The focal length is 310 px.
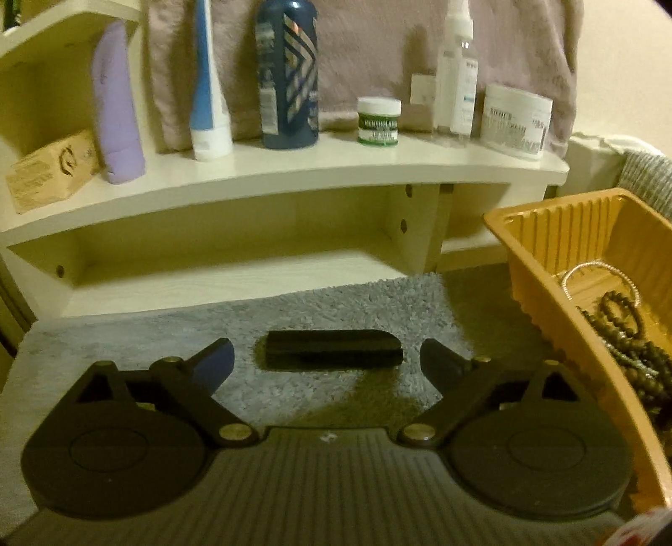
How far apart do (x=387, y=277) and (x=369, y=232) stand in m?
0.07

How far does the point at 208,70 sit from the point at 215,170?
64 mm

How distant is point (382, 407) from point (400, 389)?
0.59 inches

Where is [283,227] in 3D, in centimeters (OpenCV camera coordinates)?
(-4.2, -3.6, 28.7)

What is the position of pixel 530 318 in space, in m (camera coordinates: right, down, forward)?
(0.149, 0.039, 0.194)

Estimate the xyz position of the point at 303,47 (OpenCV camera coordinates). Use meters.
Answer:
(-0.016, -0.136, 0.160)

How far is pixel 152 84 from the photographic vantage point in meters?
0.17

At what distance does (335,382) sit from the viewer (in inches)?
6.47

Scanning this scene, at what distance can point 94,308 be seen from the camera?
0.698ft

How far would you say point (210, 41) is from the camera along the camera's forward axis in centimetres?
13.9

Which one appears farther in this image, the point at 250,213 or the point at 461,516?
the point at 250,213

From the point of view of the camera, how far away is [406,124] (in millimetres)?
242

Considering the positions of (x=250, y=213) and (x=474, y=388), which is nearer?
(x=474, y=388)

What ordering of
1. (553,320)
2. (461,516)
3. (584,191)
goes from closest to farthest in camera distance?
1. (461,516)
2. (553,320)
3. (584,191)

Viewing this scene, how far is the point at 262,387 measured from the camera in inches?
6.38

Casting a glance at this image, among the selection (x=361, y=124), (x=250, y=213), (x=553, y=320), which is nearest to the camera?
(x=553, y=320)

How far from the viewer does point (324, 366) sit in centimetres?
16.8

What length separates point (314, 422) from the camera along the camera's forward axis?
0.14m

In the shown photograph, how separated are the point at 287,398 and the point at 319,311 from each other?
0.222 ft

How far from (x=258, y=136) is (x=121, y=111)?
0.349ft

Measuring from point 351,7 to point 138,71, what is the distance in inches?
6.64

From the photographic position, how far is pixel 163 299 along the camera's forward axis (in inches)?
8.92
